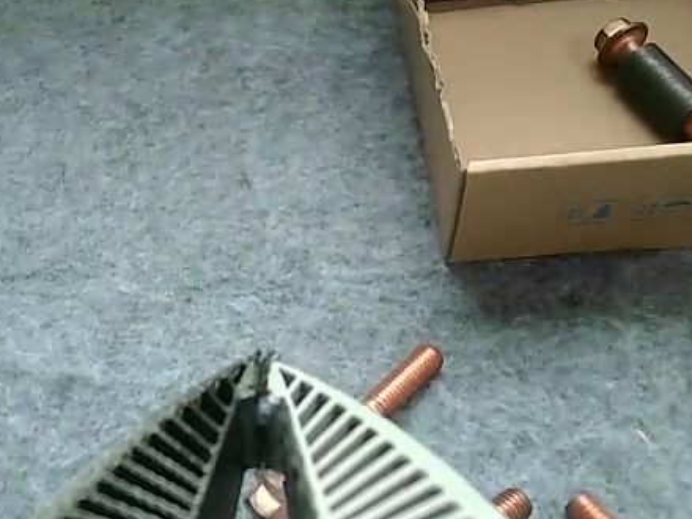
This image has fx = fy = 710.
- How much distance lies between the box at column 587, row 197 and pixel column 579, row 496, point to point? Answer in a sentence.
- Taking depth into account, the box at column 587, row 197 and pixel column 579, row 496 are 8.6 cm apart.
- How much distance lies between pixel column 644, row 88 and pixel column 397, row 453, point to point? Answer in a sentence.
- Taking depth into account, pixel column 644, row 88 and pixel column 397, row 453 are 21.8 cm apart.
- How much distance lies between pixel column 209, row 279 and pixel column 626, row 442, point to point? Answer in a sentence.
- Taking depth into account, pixel column 209, row 279 and pixel column 626, row 442 are 14.2 cm apart.
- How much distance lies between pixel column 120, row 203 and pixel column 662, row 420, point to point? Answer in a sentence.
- Taking depth into account, pixel column 120, row 203 and pixel column 662, row 420 are 19.9 cm apart.
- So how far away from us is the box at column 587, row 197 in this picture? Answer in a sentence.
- The distance from the camera to the box at column 587, row 197 is 21.8 cm.
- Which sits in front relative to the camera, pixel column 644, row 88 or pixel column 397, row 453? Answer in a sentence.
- Measured from the camera, the closer of pixel column 644, row 88 and pixel column 397, row 453 is pixel column 397, row 453.
